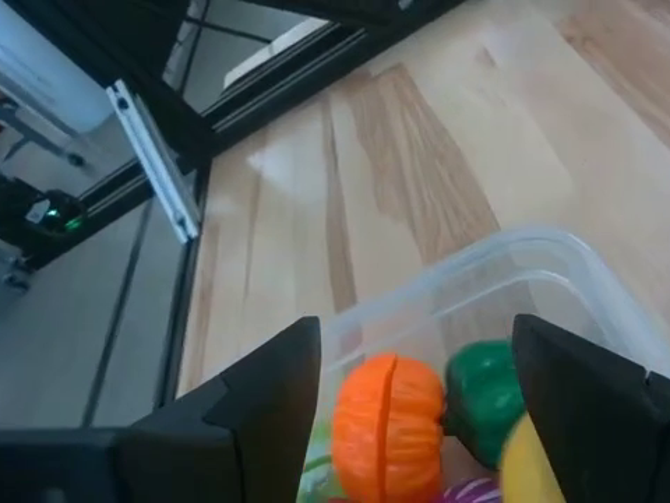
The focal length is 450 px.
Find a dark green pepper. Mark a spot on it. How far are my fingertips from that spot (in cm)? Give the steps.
Where the fingertips would meet: pixel (418, 332), depth ≈ 10.9 cm
Dark green pepper: pixel (486, 404), depth ≈ 14.2 cm
Ahead = object depth - fingertip depth = 14.2 - 10.9 = 3.3 cm
Right of the fingertips ≈ 2.5 cm
Down from the fingertips ≈ 2.8 cm
Straight-line distance = √(ahead² + right² + down²) = √(3.3² + 2.5² + 2.8²) = 5.0 cm
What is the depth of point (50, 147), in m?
3.353
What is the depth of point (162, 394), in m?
0.306
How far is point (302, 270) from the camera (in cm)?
30.4
